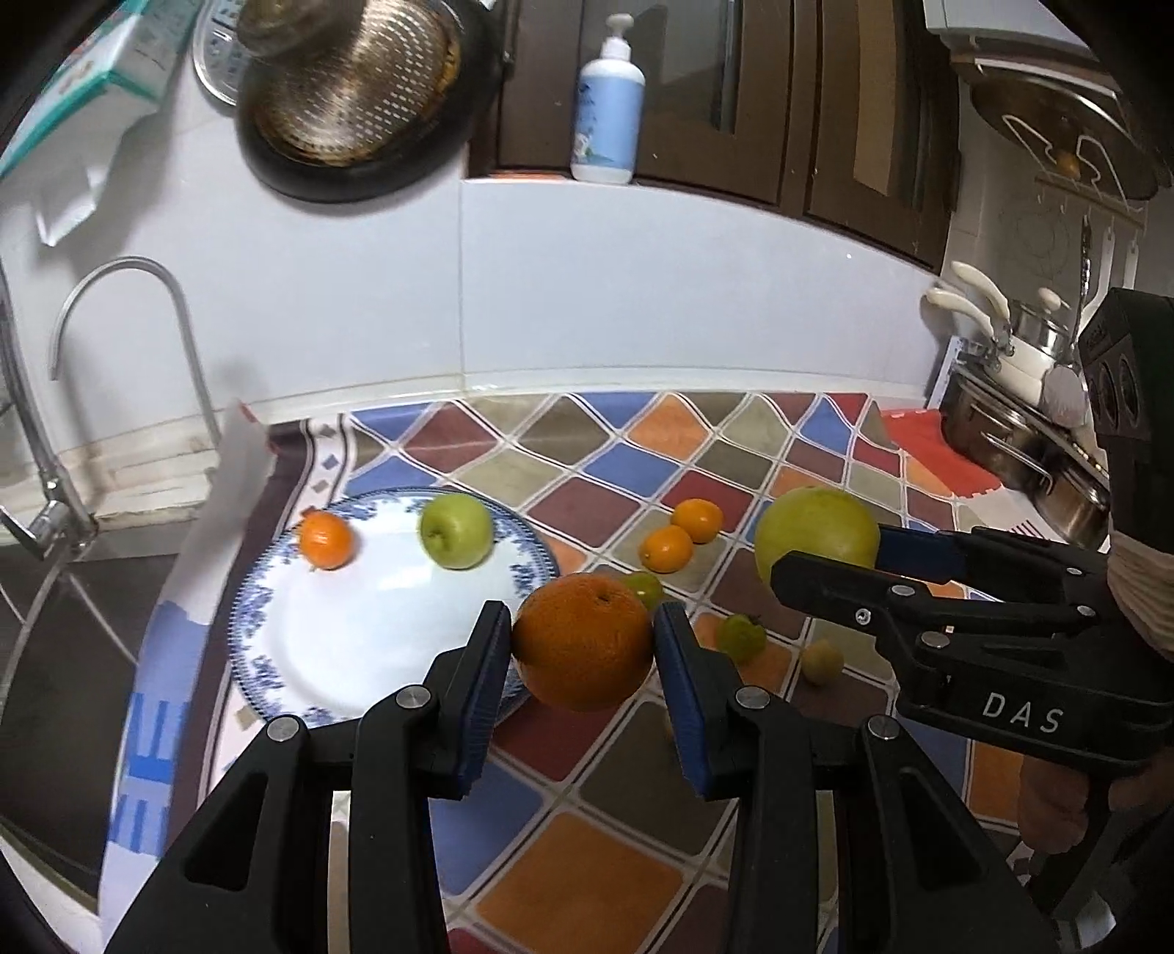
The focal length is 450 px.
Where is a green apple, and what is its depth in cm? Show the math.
Position in the image: (454, 525)
Edges: (456, 492), (456, 569)
Size in pixels = 569 - 492 = 77 px
Physical size ≈ 4.8 cm
Depth = focal length * physical size / size in pixels = 450 * 4.8 / 77 = 28.1 cm
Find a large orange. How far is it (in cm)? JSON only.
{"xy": [580, 643], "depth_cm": 10.9}
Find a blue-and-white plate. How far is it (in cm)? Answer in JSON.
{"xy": [320, 643], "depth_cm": 22.7}
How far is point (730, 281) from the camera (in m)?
0.42
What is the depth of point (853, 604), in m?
0.11
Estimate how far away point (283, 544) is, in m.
0.28
